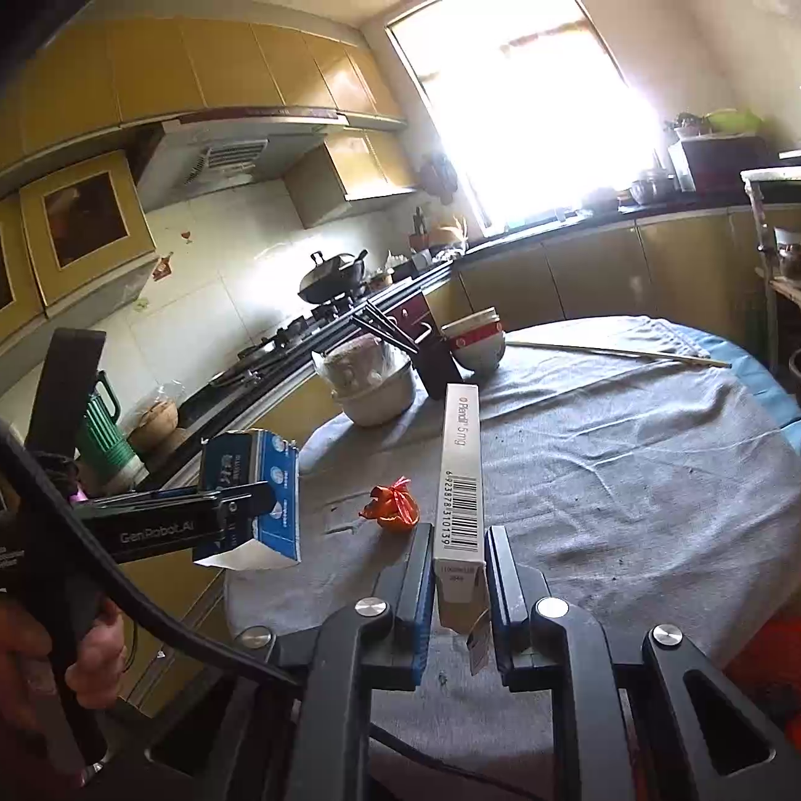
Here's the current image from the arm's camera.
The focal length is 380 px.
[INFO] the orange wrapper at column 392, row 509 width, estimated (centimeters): 6.2
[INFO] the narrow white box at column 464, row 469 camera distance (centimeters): 12.2
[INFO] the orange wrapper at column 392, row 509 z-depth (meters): 0.425
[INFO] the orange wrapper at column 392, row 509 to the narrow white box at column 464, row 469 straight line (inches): 12.6
